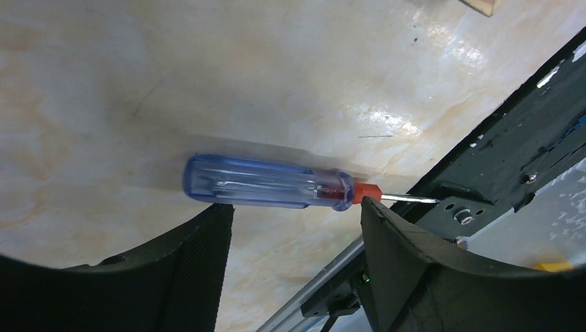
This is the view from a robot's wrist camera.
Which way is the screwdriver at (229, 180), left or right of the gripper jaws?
Left.
